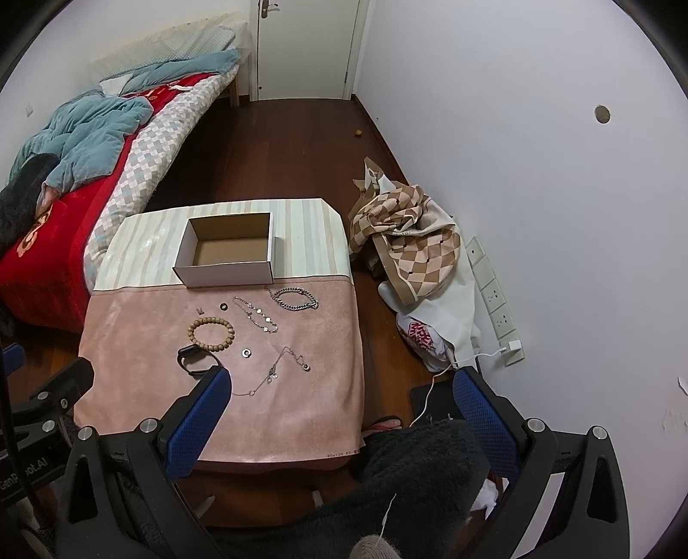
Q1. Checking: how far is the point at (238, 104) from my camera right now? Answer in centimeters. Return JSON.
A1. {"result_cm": 176.4}

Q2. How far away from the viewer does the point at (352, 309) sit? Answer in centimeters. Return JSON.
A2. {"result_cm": 49.2}

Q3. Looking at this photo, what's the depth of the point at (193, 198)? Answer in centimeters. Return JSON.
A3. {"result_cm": 115.5}

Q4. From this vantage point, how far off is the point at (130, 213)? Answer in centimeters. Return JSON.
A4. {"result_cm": 55.0}

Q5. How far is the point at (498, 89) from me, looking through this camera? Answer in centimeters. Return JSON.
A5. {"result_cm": 52.9}

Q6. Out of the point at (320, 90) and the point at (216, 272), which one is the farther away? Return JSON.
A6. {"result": "point at (320, 90)"}

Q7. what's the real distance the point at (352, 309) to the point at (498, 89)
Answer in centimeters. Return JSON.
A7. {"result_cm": 80.8}

